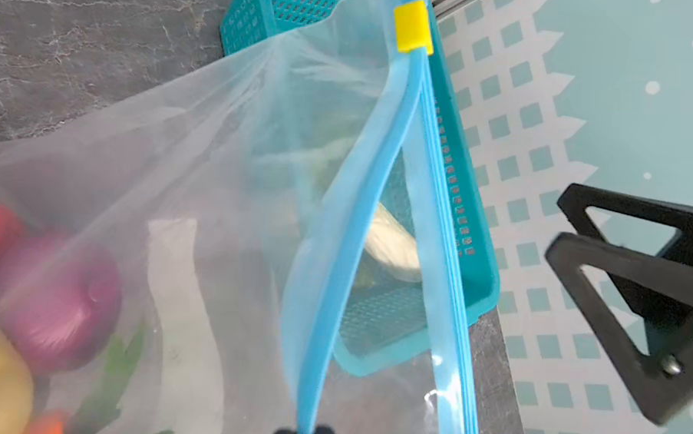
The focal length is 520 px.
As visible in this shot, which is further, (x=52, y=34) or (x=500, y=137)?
(x=500, y=137)

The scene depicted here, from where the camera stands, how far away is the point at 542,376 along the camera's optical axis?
78.2 centimetres

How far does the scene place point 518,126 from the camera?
2.578ft

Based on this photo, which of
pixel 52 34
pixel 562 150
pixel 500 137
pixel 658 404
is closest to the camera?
pixel 658 404

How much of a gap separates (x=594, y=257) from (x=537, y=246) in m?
0.551

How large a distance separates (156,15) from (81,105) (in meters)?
0.114

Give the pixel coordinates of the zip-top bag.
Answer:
(110, 239)

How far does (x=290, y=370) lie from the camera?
0.218 ft

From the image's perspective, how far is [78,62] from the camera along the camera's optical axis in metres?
0.377

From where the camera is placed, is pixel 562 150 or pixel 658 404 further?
pixel 562 150

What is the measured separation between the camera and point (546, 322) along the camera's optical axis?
774mm

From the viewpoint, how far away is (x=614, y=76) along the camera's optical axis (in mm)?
696

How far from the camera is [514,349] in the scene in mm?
809

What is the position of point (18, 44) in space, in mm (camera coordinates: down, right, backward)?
(-118, -241, -346)

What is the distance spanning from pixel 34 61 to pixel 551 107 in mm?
655

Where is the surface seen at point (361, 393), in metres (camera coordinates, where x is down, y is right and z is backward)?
(0.037, 0.003, -0.122)

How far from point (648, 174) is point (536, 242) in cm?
16.4

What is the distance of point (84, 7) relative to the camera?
387 millimetres
